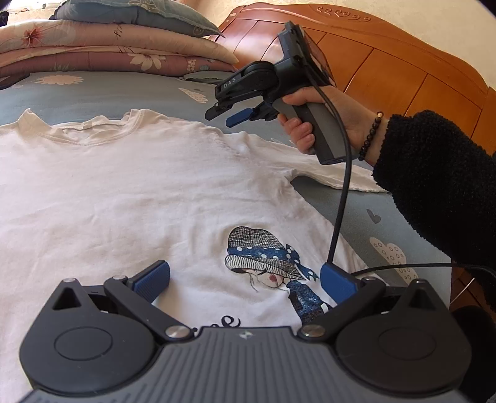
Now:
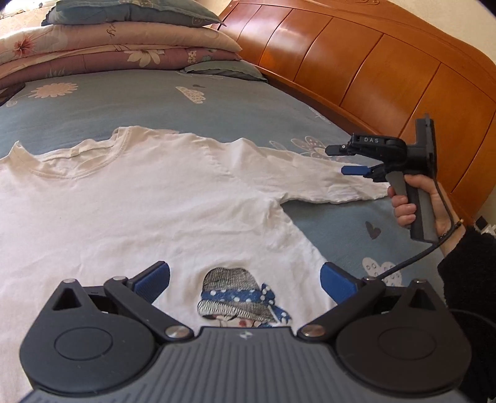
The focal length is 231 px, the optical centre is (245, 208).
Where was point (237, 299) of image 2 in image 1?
[264, 256]
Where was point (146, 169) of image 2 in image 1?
[160, 144]
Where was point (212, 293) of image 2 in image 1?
[239, 249]
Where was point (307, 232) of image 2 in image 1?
[317, 208]
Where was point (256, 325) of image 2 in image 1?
[285, 281]
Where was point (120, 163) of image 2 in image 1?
[134, 138]
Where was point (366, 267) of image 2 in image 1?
[374, 244]
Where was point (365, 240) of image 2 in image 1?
[369, 222]
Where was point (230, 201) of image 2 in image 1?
[244, 176]
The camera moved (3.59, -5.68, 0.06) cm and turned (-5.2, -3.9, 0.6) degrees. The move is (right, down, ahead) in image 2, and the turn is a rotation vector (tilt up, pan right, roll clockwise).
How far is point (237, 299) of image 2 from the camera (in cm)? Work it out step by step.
Match in image 1: (264, 256)
Lens distortion: too large to triangulate
Depth by eye: about 19.1 cm
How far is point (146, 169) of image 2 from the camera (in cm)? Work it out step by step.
Match in image 1: (160, 144)
Lens distortion: too large to triangulate
Depth by eye: about 27.8 cm
